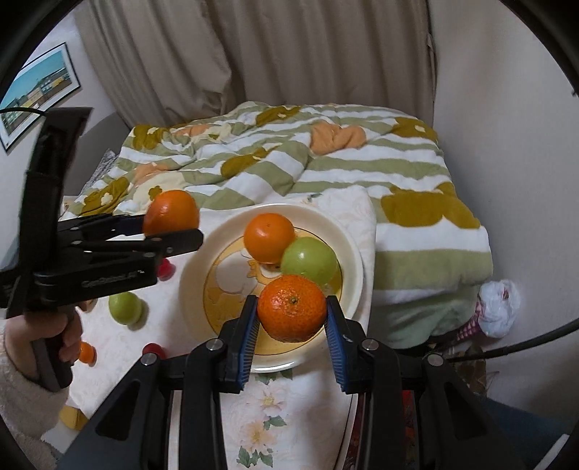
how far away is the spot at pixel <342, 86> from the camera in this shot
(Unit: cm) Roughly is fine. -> about 99 cm
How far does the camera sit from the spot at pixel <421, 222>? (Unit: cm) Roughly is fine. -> about 37 cm
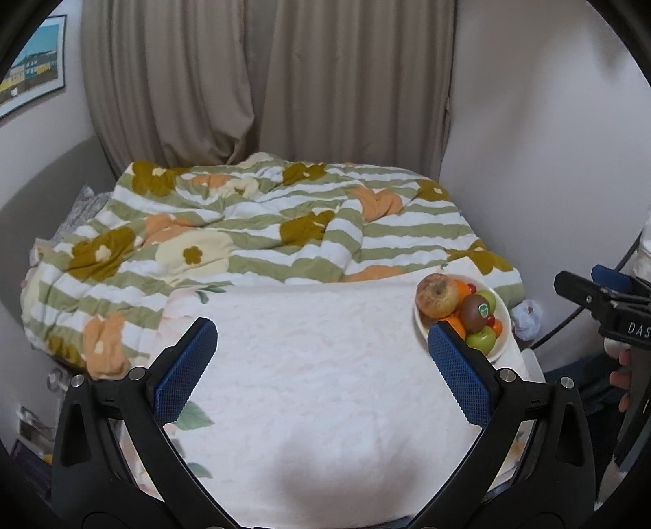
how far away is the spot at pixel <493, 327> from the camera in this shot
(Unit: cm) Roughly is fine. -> about 35 cm
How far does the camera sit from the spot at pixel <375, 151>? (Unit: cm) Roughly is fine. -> about 143 cm
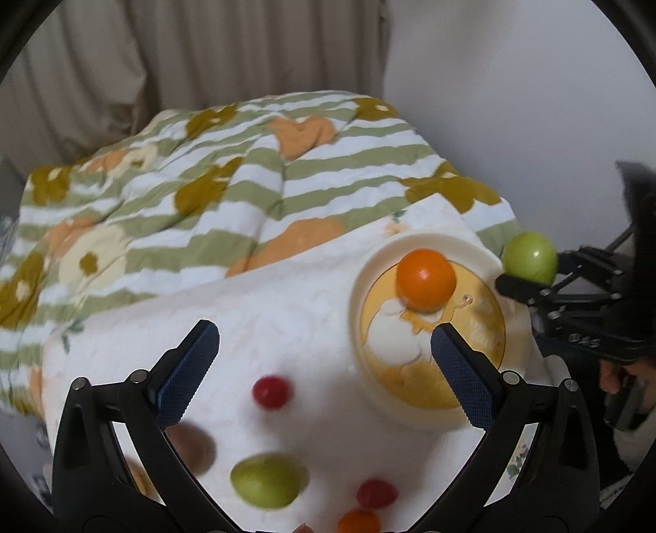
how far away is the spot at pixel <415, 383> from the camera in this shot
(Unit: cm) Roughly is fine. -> about 19 cm
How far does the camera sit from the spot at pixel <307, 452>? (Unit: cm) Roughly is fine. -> about 16 cm
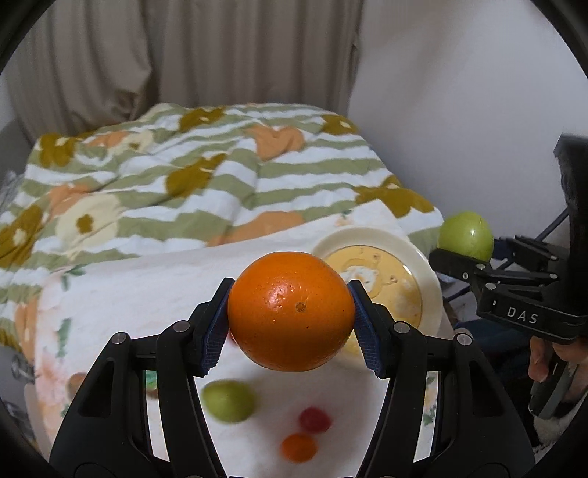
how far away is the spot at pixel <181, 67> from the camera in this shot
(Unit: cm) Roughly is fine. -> about 86 cm
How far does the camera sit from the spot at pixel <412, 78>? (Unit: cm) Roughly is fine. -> about 68 cm
